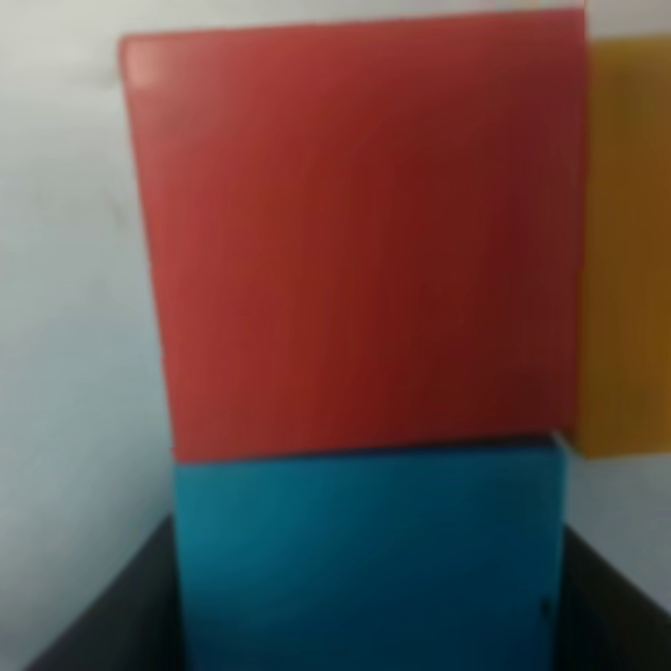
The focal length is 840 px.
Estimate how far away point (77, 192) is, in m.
0.11
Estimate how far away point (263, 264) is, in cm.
8.5
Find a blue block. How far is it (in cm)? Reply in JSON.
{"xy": [364, 552], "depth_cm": 9.3}
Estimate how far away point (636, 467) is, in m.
0.13
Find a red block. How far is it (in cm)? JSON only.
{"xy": [358, 232], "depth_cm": 8.5}
